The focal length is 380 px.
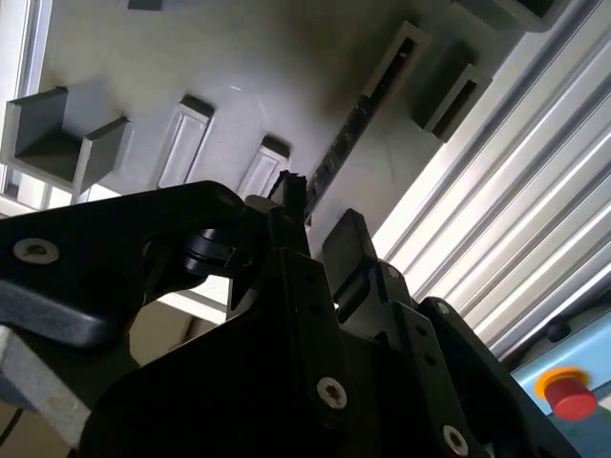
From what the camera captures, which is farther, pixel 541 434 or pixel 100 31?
pixel 100 31

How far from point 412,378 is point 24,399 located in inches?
2.83

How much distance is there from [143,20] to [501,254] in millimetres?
255

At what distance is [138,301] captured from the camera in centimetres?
6.8

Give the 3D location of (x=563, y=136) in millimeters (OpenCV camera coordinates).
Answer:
(149, -53, 215)

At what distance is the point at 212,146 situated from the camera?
212mm

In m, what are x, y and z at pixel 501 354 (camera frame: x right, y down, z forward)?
(0.161, 0.103, 0.305)

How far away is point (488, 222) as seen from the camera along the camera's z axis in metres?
0.24

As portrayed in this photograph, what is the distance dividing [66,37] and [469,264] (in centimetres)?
27.3

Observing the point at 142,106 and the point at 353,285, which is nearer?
the point at 353,285

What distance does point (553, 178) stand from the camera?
22.8 centimetres

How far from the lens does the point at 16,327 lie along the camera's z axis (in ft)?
0.20

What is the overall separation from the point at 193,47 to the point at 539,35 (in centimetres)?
17.5

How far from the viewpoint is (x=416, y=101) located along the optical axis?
0.653 ft

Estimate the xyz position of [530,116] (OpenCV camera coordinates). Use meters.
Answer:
(0.127, -0.063, 0.210)

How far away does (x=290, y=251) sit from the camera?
0.318 ft

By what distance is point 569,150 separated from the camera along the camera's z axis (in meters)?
0.22

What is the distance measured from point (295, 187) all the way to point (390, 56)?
8.1cm

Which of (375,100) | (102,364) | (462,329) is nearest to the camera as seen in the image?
(102,364)

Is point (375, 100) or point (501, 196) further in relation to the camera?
point (501, 196)

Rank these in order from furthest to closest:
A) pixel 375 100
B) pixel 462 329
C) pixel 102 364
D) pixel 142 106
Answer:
1. pixel 142 106
2. pixel 375 100
3. pixel 462 329
4. pixel 102 364

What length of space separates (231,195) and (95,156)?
0.12 metres

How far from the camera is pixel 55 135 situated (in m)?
0.21
